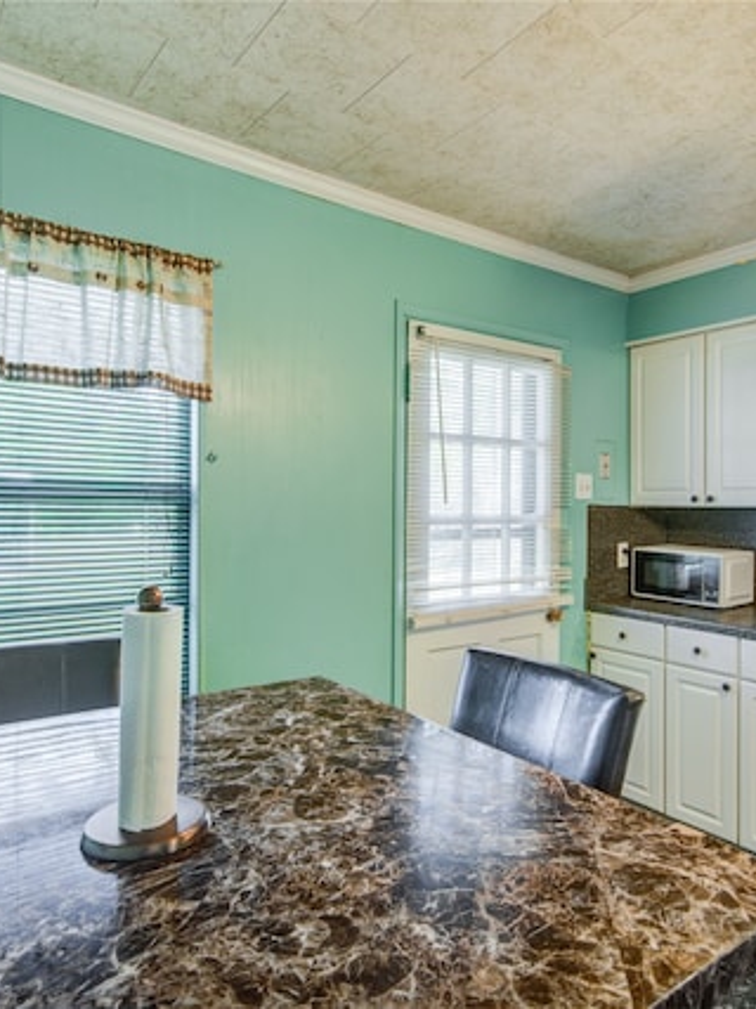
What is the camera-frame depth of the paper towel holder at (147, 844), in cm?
91.6
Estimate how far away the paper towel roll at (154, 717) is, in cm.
91.6
